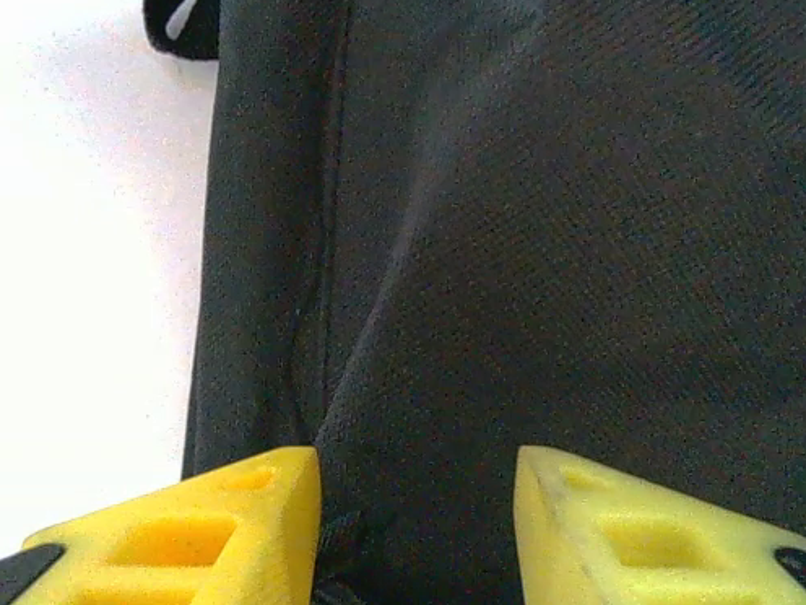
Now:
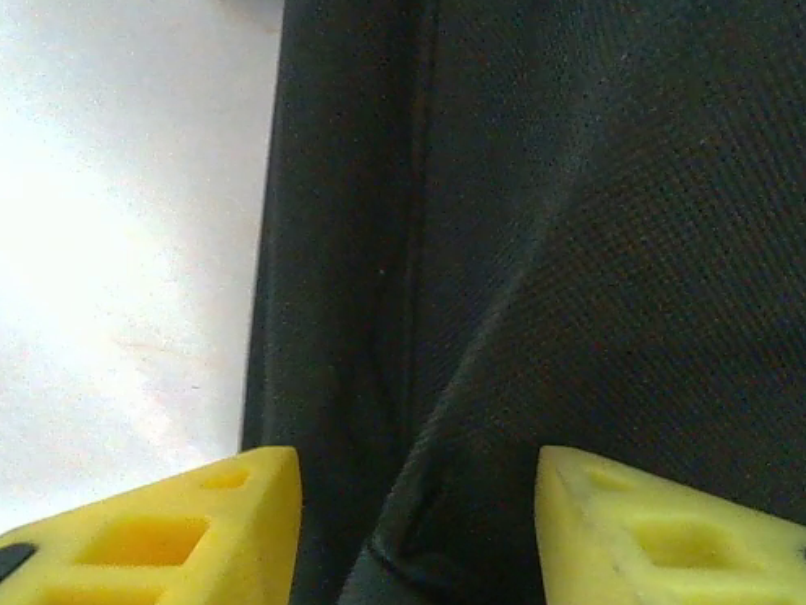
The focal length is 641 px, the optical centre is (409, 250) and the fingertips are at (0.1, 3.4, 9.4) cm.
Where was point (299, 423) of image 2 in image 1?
[228, 451]
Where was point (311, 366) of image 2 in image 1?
[239, 395]
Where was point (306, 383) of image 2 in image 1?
[234, 412]
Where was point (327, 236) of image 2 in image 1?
[254, 272]
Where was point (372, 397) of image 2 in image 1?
[291, 425]
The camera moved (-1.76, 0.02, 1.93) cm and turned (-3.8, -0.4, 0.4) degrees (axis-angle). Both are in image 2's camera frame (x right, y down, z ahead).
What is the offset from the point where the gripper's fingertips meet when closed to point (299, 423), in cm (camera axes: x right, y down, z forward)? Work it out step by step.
Match in image 1: (228, 451)
Lens distortion: small
Without the rotation = (228, 451) rotated by (3.8, 0.4, -0.4) degrees = (237, 406)
Shift in x = 237 − 299 = -62 px
Pixels from centre = 237 − 409 = -172 px
Depth = (focal length × move right − pixels from centre × move ahead) ÷ shift = (641 × (-1.76) − (-172) × 1.93) ÷ (-62) = (-1128.16 − (-331.96)) ÷ (-62) = -796.2 ÷ (-62) = 12.8 cm
Right of the camera = (x − centre x) × depth ÷ focal length = (299 − 409) × 12.8 ÷ 641 = -2.2 cm
Down from the camera = (y − centre y) × depth ÷ focal length = (423 − 250) × 12.8 ÷ 641 = 3.5 cm
Offset = (right, down, depth) − fingertips = (-2.2, 3.5, 12.8) − (0.1, 3.4, 9.4) = (-2.3, 0.1, 3.4) cm
Between the fingers? no
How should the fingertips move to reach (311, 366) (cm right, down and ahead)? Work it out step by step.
Match in image 1: (239, 395)
Lens distortion: small
Without the rotation = (239, 395) rotated by (3.8, 0.4, -0.4) degrees = (247, 352)
Shift in x = 247 − 311 = -64 px
Pixels from centre = 247 − 409 = -162 px
Depth = (focal length × move right − pixels from centre × move ahead) ÷ shift = (641 × (-1.76) − (-162) × 1.93) ÷ (-64) = (-1128.16 − (-312.66)) ÷ (-64) = -815.5 ÷ (-64) = 12.7 cm
Right of the camera = (x − centre x) × depth ÷ focal length = (311 − 409) × 12.7 ÷ 641 = -1.9 cm
Down from the camera = (y − centre y) × depth ÷ focal length = (366 − 250) × 12.7 ÷ 641 = 2.3 cm
Offset = (right, down, depth) − fingertips = (-1.9, 2.3, 12.7) − (0.1, 3.4, 9.4) = (-2.0, -1.1, 3.3) cm
Between the fingers? no
